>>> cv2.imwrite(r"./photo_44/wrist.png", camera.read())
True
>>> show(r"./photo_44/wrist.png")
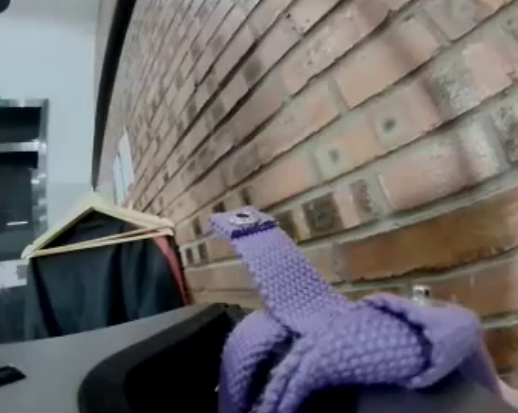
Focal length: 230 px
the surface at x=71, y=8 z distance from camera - 224.2 cm.
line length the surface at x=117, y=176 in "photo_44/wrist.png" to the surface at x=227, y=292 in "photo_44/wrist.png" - 114.3 cm.
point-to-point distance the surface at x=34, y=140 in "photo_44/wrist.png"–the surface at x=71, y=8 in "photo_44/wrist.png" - 267.2 cm.
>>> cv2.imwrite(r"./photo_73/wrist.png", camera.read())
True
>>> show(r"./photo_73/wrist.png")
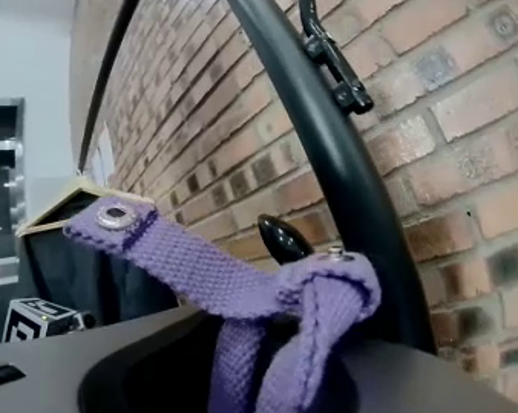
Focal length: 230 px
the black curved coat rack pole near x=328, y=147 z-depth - 10.7 cm.
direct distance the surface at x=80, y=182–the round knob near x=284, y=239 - 81.0 cm.
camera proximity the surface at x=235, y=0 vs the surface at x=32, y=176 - The surface at x=235, y=0.
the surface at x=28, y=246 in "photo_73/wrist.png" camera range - 53.1 cm.
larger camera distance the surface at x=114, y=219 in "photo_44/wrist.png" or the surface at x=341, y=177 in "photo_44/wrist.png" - The surface at x=114, y=219 in "photo_44/wrist.png".
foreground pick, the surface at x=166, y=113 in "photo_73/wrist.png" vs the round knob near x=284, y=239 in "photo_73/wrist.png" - The round knob near x=284, y=239 in "photo_73/wrist.png".
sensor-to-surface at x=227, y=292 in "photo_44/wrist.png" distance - 48.8 cm.
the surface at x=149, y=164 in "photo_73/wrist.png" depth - 72.7 cm.
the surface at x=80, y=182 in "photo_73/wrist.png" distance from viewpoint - 64.6 cm.
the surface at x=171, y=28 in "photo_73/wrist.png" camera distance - 54.9 cm.
